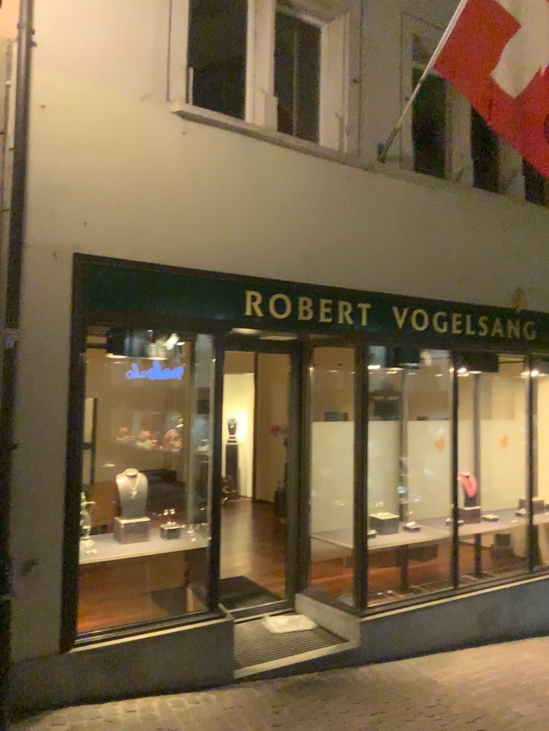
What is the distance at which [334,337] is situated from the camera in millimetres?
4941

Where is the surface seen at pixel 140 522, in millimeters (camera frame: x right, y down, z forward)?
(-998, 1238, 4547)

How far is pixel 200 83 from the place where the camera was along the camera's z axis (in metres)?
4.34

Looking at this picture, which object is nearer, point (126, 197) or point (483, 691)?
point (126, 197)

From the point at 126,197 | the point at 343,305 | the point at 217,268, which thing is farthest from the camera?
the point at 343,305

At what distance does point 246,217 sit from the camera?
451cm

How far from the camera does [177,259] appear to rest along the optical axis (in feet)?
13.8

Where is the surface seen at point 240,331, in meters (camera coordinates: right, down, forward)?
(-0.25, -0.20, 4.52)

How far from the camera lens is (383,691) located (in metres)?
4.38

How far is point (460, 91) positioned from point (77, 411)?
3518mm

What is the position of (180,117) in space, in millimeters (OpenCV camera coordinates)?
(-652, -1684, 4246)

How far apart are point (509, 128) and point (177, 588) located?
394 centimetres

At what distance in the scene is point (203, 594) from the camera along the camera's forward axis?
446cm

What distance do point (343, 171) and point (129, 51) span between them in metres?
1.87

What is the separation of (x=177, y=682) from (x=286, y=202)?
138 inches

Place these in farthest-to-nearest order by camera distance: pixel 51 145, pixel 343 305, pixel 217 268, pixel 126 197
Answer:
pixel 343 305
pixel 217 268
pixel 126 197
pixel 51 145

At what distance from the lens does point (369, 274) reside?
16.4 feet

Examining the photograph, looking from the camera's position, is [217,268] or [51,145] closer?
[51,145]

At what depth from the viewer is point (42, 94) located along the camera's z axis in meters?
3.74

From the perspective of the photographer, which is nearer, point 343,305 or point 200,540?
point 200,540

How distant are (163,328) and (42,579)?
5.79 ft

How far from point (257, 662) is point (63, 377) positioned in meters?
2.56

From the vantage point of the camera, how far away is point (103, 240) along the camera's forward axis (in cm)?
394
